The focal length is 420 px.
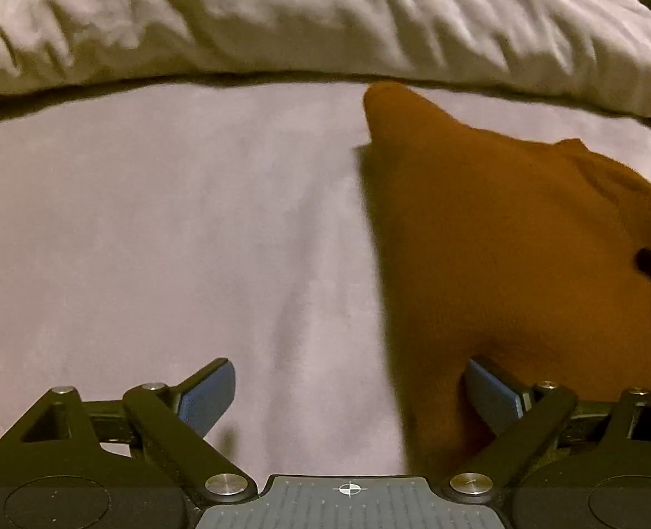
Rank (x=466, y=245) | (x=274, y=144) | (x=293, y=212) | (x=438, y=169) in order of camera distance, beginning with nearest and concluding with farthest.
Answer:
(x=466, y=245), (x=438, y=169), (x=293, y=212), (x=274, y=144)

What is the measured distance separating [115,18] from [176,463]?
1.511 feet

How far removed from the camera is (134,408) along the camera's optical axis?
0.086m

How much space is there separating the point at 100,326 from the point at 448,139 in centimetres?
22.5

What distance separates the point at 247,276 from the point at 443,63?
12.40 inches

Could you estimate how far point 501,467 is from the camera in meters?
0.065

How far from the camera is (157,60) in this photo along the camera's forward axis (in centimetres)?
39.3

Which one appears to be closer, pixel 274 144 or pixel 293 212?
pixel 293 212

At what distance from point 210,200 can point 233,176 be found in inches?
1.21

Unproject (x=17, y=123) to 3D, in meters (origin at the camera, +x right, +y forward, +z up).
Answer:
(-0.365, 0.369, 0.164)

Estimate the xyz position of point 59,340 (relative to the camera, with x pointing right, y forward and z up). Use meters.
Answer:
(-0.161, 0.211, -0.046)

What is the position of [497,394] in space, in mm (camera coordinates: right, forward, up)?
(52, 115, -40)

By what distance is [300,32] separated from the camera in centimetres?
37.4

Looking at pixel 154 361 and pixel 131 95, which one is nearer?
pixel 154 361

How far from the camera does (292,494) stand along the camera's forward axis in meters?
0.060

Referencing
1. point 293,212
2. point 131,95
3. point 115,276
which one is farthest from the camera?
point 131,95

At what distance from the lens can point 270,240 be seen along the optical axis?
26.9 cm

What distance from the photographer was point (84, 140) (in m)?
0.343

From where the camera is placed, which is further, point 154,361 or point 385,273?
point 385,273

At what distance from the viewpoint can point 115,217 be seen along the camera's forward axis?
0.914 feet

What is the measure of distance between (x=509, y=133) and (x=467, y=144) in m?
0.203

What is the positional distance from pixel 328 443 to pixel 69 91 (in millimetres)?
493

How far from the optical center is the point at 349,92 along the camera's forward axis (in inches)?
15.61
